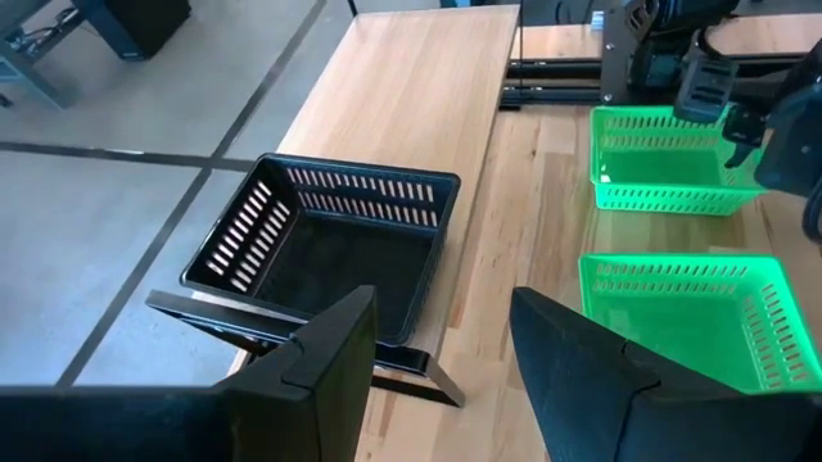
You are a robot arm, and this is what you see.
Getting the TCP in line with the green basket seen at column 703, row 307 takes 0.25 meters right and 0.13 meters down.
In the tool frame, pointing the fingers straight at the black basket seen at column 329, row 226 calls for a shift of 0.08 meters left and 0.05 meters down.
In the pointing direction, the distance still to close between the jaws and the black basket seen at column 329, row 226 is 0.21 meters.
